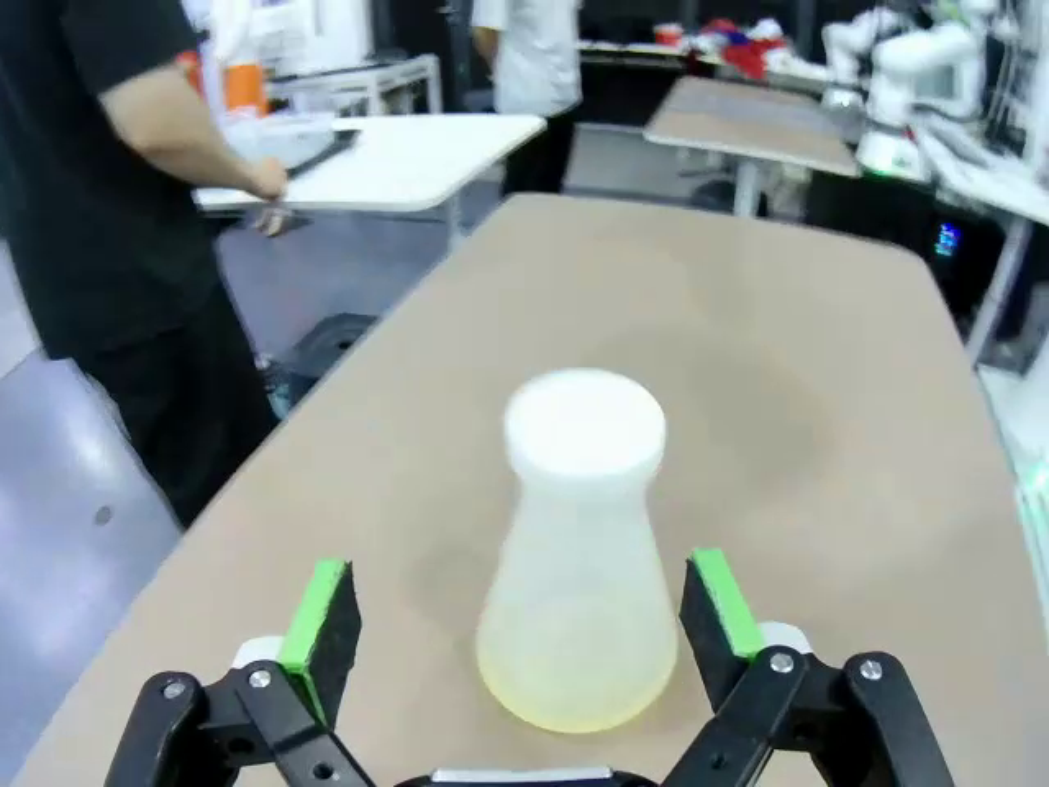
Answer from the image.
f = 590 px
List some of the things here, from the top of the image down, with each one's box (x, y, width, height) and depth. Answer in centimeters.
red cloth: [721, 39, 66, 40]; 297.8 cm
white table: [269, 54, 174, 62]; 300.3 cm
white table: [644, 77, 215, 139]; 163.2 cm
white table: [197, 115, 349, 131]; 99.1 cm
white table: [915, 126, 134, 238]; 124.6 cm
translucent plastic bottle: [477, 369, 200, 364]; 21.5 cm

